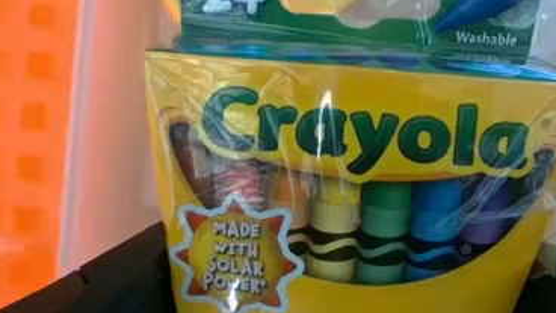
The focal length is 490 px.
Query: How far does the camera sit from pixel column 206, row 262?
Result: approximately 7.7 centimetres
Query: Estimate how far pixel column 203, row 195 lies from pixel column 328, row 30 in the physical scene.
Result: approximately 3.3 centimetres
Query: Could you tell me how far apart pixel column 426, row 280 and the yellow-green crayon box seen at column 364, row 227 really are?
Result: approximately 1.3 centimetres
